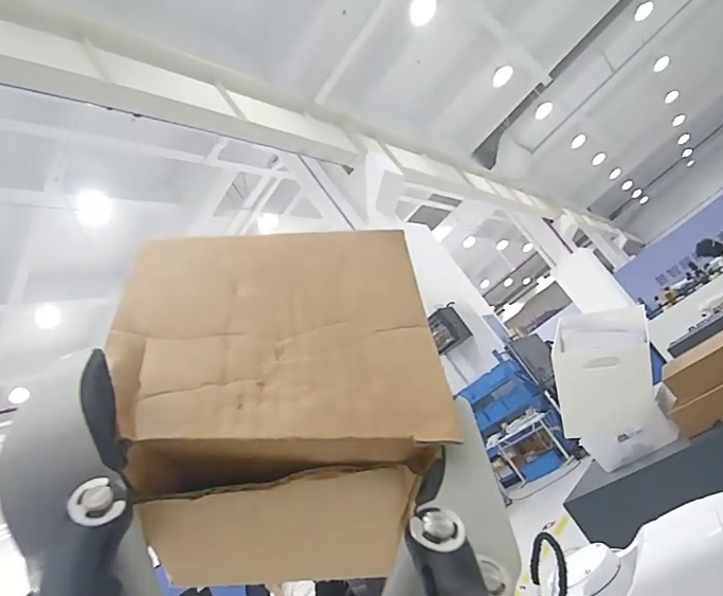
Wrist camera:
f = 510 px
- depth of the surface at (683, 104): 30.0 ft
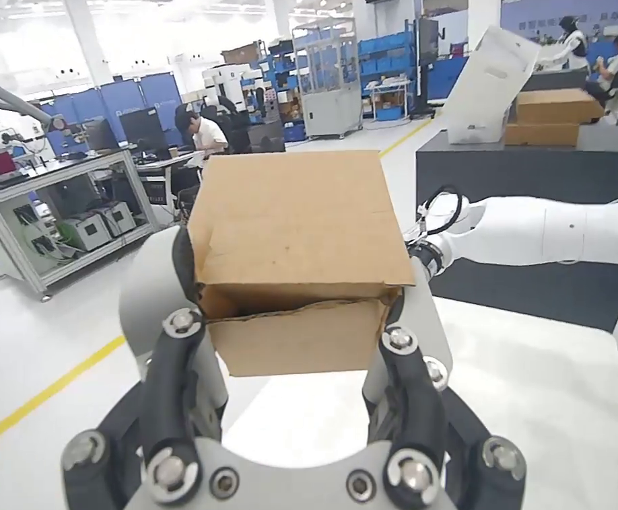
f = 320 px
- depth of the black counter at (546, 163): 3.4 ft
